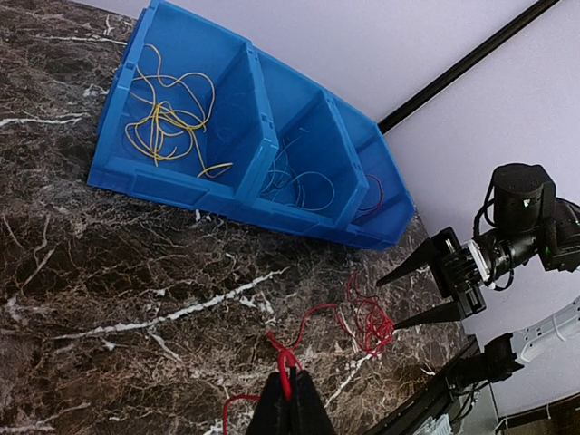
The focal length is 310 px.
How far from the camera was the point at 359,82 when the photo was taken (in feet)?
2.64

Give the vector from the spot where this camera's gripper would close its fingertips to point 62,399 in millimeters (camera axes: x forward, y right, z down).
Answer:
(74, -168, 82)

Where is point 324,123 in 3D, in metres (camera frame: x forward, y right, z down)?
(0.451, 0.064, -0.143)

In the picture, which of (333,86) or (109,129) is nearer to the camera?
(109,129)

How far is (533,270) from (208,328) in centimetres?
81.6

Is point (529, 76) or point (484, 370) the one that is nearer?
point (484, 370)

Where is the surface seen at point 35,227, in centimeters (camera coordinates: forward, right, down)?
(21.3, -21.6, 0.7)

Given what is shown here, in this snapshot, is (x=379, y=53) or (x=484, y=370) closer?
(x=484, y=370)

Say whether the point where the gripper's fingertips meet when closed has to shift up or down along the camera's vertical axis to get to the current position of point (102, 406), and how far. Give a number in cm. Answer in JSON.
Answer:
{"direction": "down", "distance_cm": 9.2}

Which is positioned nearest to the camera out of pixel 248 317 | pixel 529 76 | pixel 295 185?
pixel 248 317

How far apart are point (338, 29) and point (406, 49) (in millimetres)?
228

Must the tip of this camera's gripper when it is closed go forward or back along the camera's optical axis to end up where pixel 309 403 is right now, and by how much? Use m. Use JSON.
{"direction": "back", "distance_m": 0.021}

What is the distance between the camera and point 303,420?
0.07 m

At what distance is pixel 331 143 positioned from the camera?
43.4 centimetres

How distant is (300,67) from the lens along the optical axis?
2.323ft

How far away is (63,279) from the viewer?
8.39 inches

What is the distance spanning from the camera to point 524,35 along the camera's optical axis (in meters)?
0.63

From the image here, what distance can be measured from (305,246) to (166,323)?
231 mm

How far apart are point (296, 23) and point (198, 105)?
35.3 cm

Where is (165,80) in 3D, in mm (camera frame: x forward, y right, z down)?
(393, -167, -198)

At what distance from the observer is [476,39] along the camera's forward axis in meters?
0.71

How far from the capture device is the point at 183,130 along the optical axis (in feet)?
1.24

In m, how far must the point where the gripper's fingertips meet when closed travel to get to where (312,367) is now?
0.27

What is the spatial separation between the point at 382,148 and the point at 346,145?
157 mm

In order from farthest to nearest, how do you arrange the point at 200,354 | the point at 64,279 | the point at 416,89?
the point at 416,89, the point at 200,354, the point at 64,279

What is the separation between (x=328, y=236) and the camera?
1.374ft

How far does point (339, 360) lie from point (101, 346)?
282 mm
